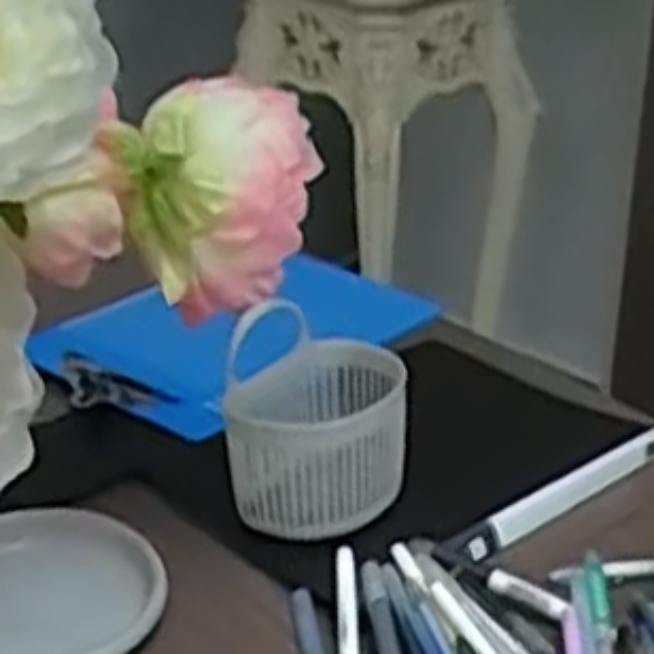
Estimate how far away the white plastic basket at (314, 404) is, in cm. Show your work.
Edges: (292, 301), (292, 541)
Physical span ≈ 15.7 cm
Span in pixels = 541 − 301 = 240 px
Focal length ≈ 1380 px
Depth = focal length × physical span ÷ span in pixels = 1380 × 15.7 ÷ 240 = 90.3 cm
